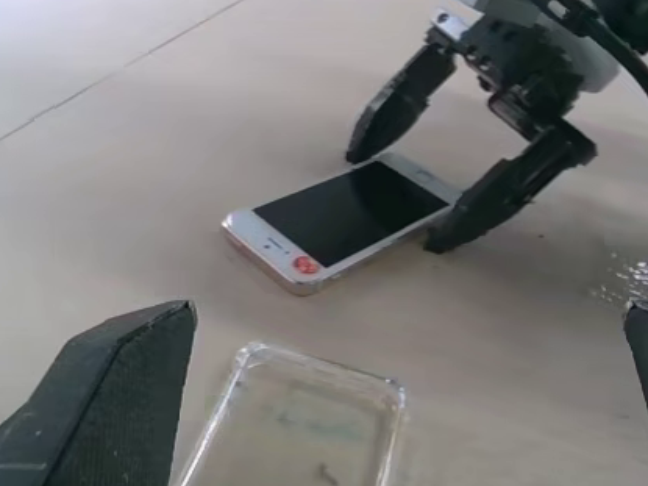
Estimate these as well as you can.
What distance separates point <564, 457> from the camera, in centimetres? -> 19.4cm
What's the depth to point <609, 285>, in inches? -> 10.9in
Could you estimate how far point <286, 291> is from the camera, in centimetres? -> 24.4cm
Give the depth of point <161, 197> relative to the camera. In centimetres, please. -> 28.4cm
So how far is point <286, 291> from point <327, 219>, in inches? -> 2.0in
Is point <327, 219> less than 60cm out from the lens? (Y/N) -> Y
